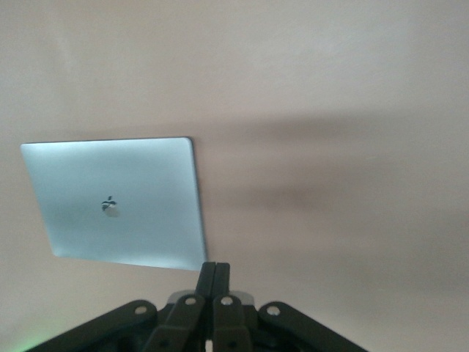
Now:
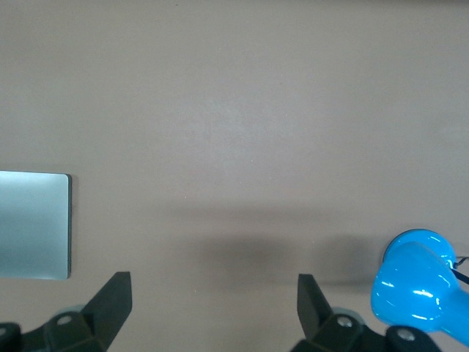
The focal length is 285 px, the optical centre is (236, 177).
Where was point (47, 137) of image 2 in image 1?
[152, 85]
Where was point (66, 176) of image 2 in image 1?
[187, 138]
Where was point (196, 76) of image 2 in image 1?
out of view
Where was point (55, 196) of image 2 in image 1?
[177, 169]
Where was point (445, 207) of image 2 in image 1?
out of view
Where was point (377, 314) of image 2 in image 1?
out of view
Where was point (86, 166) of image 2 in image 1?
[211, 122]
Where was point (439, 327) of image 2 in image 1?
out of view
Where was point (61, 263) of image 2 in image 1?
[197, 252]
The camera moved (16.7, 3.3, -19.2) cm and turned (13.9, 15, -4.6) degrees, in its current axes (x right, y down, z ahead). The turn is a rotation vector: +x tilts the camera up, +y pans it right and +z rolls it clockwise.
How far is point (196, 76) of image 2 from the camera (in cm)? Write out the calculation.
Match in image 1: out of view, so can't triangulate
Depth by eye: about 54.1 cm
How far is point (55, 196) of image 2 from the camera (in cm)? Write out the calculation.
Match in image 1: (177, 169)
Lens distortion: small
Corrected for the turn = (177, 169) rotated by (-13.9, -15, 4.6) degrees = (88, 233)
Parallax in y = 233 - 196 = 37 px
Pixels from centre = 233 - 177 = 56 px
Depth = (focal length * move down - pixels from centre * move ahead) / parallax = (285 * 3.3 - 56 * (-19.2)) / 37 = (940.5 - (-1075.2)) / 37 = 2015.7 / 37 = 54.5 cm
